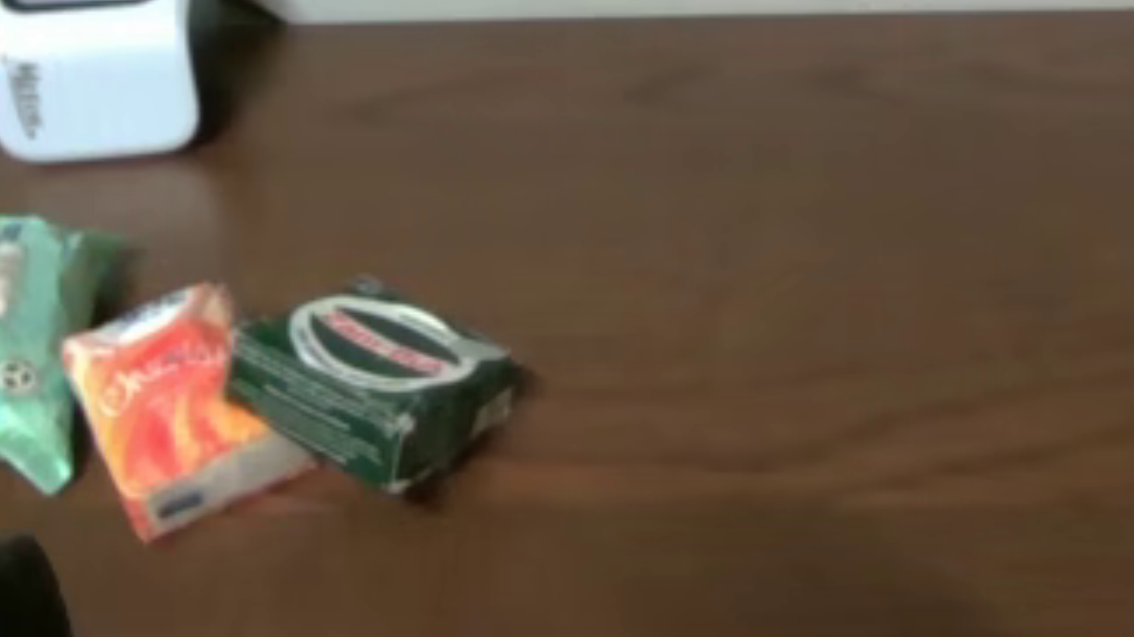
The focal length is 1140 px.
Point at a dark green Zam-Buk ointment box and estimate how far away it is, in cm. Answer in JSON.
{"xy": [362, 376], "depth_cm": 31.3}
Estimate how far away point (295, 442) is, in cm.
32.6
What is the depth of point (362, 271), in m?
0.422
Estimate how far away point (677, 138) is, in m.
0.502
